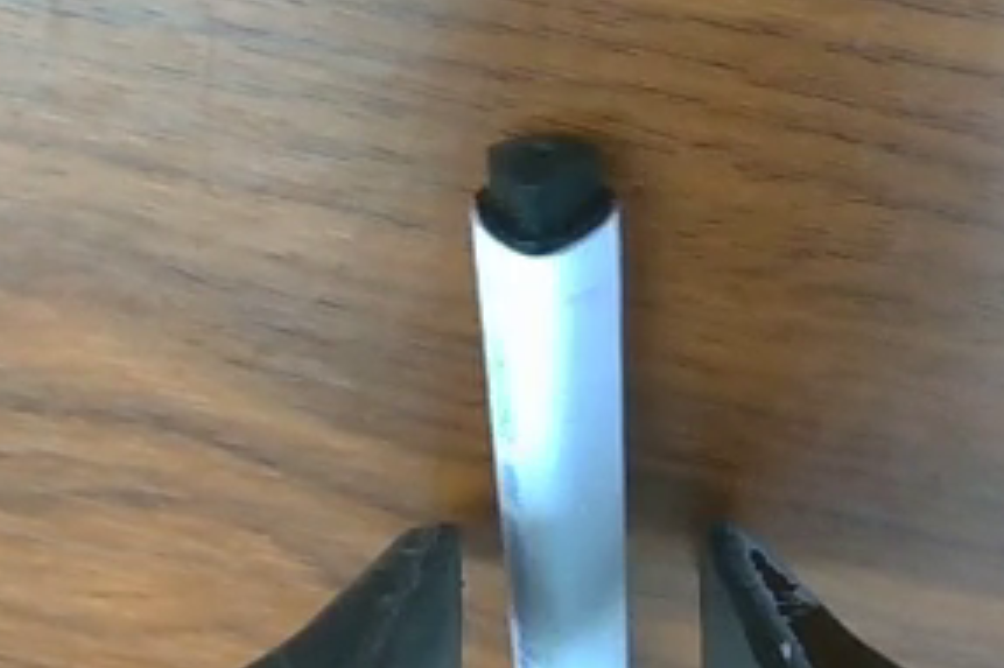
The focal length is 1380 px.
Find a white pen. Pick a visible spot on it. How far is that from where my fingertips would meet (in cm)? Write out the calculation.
Where the fingertips would meet: at (574, 555), depth: about 14.9 cm
White pen: at (547, 218), depth: about 12.3 cm
Ahead = object depth - fingertip depth = 12.3 - 14.9 = -2.6 cm
Right of the fingertips: about -0.2 cm
Down from the fingertips: about -3.3 cm
Distance = sqrt(ahead^2 + right^2 + down^2) = sqrt((-2.6)^2 + (-0.2)^2 + (-3.3)^2) = 4.2 cm
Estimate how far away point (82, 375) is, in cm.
14.8
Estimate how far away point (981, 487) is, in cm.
14.6
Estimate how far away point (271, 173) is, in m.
0.13
